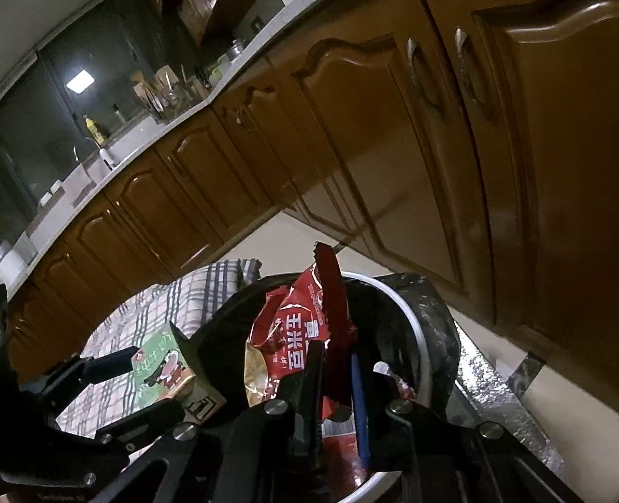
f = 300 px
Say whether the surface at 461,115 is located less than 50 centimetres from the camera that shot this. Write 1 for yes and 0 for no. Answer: 1
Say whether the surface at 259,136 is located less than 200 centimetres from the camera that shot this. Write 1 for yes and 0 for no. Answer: 1
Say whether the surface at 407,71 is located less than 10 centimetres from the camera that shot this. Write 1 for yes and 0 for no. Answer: 0
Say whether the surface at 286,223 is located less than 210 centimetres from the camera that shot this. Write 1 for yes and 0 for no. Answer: 1
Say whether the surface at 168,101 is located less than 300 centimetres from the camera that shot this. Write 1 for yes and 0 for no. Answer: 1
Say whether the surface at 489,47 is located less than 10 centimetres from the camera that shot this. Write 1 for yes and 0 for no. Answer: 0
